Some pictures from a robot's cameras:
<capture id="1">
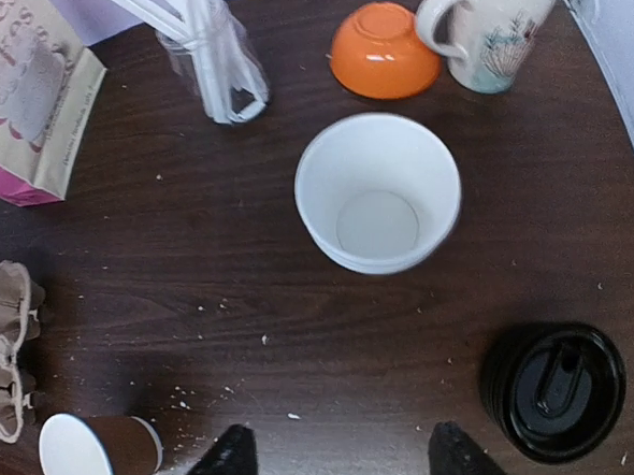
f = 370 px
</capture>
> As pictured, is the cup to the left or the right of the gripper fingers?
left
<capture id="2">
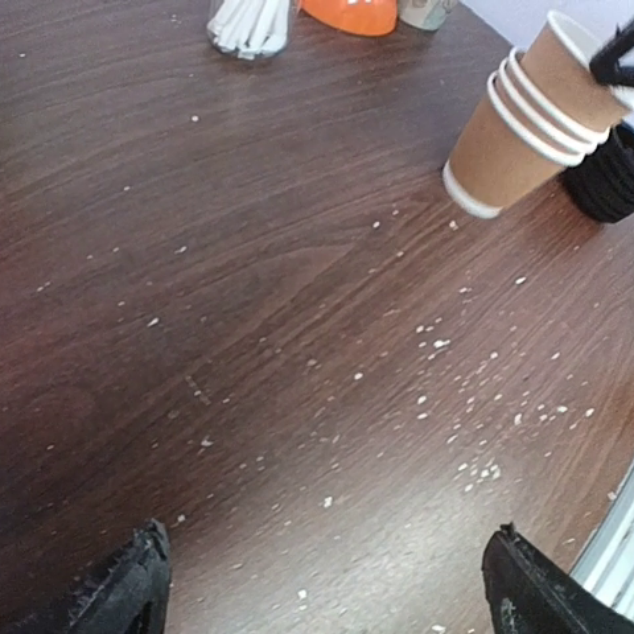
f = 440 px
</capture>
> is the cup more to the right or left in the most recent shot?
right
